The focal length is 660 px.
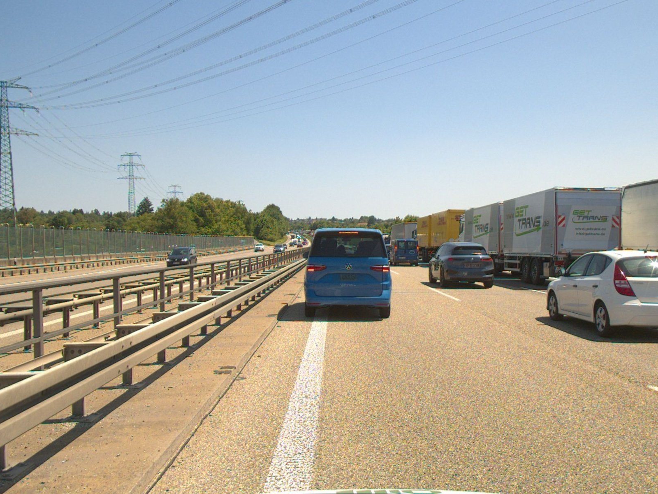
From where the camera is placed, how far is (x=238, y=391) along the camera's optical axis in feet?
23.5

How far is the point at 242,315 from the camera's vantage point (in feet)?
46.1

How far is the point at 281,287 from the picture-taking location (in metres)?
23.4

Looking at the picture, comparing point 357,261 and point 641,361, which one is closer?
point 641,361

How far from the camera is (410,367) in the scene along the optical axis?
852 centimetres

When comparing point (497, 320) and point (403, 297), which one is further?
point (403, 297)

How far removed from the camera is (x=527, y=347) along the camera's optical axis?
33.8ft

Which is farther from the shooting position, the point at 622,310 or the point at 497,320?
the point at 497,320

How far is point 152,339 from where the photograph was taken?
652 cm

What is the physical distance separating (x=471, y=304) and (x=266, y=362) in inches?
396

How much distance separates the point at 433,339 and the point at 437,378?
3337 mm

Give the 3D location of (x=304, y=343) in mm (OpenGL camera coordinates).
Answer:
(-386, -1462, -10539)

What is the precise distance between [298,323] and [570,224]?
49.6ft

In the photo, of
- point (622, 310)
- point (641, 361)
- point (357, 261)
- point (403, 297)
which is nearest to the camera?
point (641, 361)

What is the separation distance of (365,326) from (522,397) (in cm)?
623

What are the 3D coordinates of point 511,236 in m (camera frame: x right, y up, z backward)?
(8.56, 0.44, -30.88)

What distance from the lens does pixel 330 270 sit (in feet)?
45.0

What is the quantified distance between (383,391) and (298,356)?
8.19ft

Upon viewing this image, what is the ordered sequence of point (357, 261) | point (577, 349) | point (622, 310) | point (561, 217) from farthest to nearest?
point (561, 217) → point (357, 261) → point (622, 310) → point (577, 349)

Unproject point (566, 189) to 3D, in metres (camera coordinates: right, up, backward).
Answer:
(8.95, 2.06, -24.75)

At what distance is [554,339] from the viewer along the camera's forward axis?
11145 mm

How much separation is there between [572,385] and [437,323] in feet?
19.8

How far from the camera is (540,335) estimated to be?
1168cm
